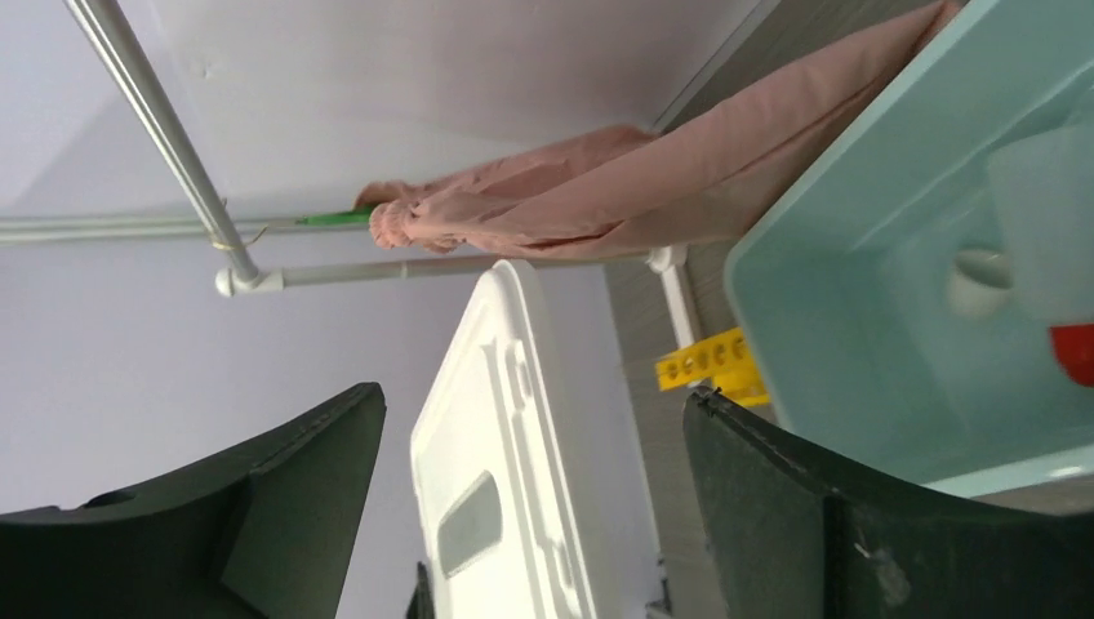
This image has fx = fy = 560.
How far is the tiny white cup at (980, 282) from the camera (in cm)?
40.6
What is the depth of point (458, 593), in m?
0.344
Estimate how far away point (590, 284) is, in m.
1.052
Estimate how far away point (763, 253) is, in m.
0.444
